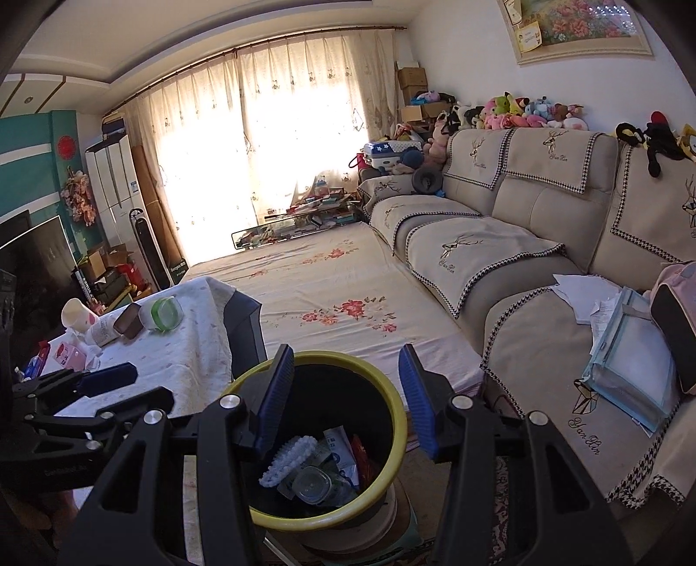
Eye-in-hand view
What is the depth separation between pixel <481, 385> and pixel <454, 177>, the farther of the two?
Depth difference is 0.953m.

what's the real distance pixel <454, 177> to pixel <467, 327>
Straight line: 1.328m.

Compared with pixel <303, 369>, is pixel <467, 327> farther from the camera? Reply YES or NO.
YES.

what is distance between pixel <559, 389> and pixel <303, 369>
Close to 0.548m.

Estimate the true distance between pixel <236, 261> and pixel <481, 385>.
My estimate is 2.112m.

